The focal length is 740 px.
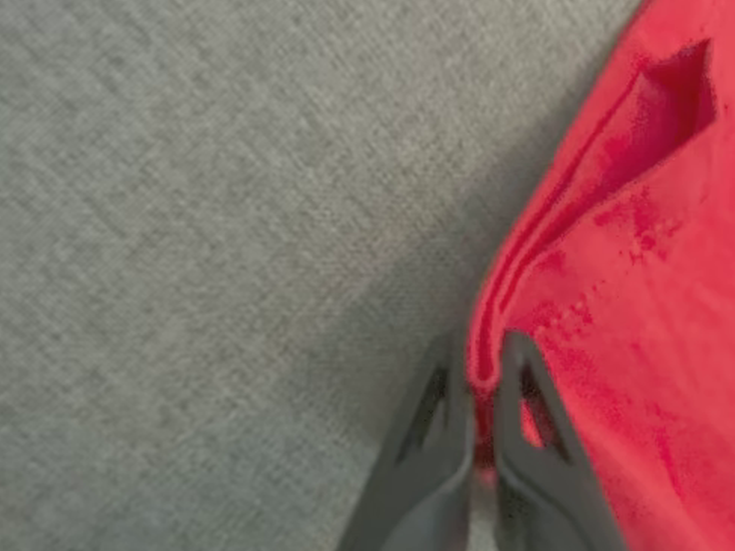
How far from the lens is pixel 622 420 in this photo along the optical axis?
0.428 feet

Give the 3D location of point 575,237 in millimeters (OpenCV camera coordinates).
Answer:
(36, -7, 123)

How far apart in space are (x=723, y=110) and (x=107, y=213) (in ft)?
0.381

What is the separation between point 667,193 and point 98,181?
9.5 cm

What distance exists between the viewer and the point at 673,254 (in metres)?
0.134

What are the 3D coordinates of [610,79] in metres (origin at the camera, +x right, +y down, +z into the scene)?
(0.046, -0.037, 0.136)

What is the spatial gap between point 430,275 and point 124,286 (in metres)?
0.046

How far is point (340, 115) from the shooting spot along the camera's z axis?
11.2cm

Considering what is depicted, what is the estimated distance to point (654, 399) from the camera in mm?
132

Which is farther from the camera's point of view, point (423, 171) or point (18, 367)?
point (423, 171)

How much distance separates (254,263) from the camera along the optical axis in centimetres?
10.7

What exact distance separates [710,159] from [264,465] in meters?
0.099

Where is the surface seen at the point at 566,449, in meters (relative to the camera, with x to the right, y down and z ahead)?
(0.023, 0.020, 0.082)

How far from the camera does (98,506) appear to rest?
10.4 cm

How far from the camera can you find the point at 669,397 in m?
0.133

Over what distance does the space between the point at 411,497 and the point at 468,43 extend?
78mm

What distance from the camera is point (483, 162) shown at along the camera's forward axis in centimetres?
12.3

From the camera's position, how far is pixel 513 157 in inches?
4.96

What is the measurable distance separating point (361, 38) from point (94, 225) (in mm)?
47
